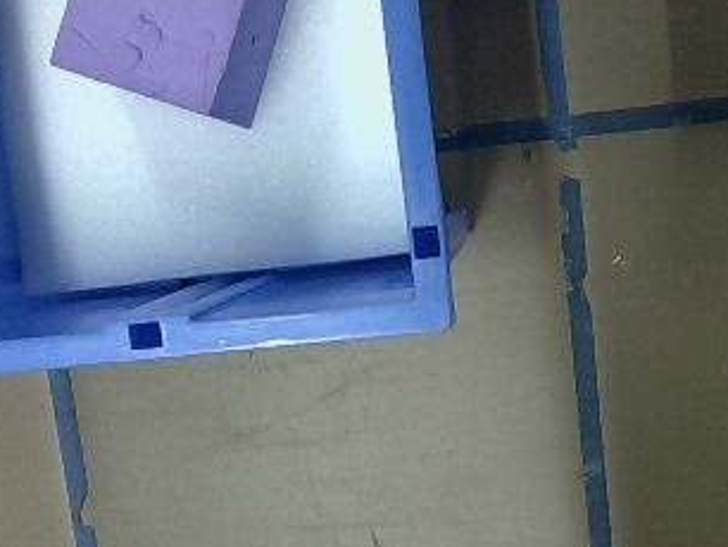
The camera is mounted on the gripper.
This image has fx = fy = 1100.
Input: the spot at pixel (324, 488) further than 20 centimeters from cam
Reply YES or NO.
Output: YES
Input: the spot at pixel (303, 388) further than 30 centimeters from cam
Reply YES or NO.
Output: YES
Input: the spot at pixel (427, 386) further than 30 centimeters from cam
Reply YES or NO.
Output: YES
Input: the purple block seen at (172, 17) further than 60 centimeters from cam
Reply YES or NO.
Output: NO
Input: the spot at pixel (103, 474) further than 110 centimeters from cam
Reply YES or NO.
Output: NO
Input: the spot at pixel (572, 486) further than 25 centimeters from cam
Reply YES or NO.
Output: YES
